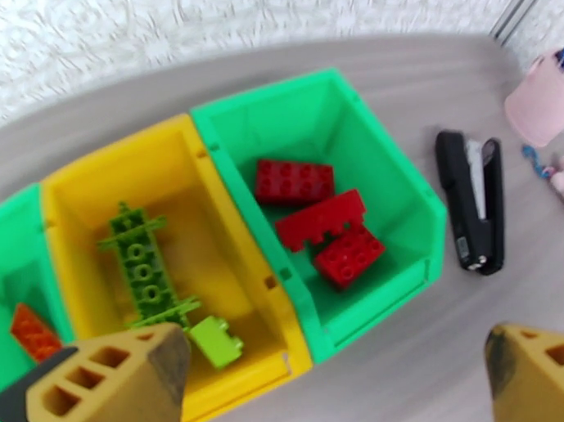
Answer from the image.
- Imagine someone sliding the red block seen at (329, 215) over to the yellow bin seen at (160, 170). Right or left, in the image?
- left
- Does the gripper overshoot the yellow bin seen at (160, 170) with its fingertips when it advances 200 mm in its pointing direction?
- yes
